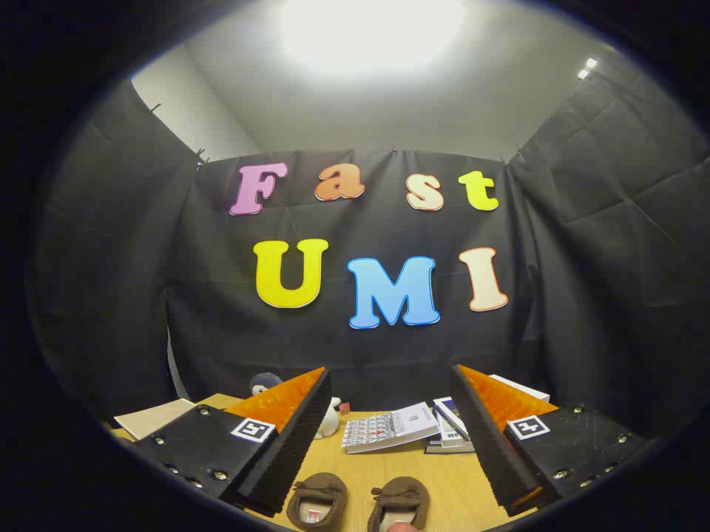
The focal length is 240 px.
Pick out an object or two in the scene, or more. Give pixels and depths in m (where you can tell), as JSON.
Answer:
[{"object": "small plush toy", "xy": [268, 383]}, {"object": "wooden table", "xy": [384, 472]}, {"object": "pale flat board", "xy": [151, 417]}, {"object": "white calendar", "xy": [390, 427], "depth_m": 0.452}]

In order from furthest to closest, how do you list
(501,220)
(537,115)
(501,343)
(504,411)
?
(537,115)
(501,220)
(501,343)
(504,411)

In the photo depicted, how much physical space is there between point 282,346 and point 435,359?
0.558 metres

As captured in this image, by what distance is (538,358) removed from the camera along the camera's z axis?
62.7cm

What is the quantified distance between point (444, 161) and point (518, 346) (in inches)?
39.72

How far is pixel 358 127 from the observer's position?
150.1cm

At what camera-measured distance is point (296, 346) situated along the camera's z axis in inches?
31.42

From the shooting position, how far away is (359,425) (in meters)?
0.509

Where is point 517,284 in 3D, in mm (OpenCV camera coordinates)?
(636, 82, 783)

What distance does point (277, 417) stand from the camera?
0.080m

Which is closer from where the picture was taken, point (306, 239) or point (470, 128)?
point (306, 239)

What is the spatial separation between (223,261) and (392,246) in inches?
26.28

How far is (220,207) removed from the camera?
89.1 centimetres

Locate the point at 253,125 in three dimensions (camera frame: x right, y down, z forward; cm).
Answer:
(-87.4, -127.2, 143.9)

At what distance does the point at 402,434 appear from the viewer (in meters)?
0.397

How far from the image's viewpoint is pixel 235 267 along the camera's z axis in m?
0.847

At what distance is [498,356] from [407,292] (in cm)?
46.9

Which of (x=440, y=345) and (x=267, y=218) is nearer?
(x=440, y=345)
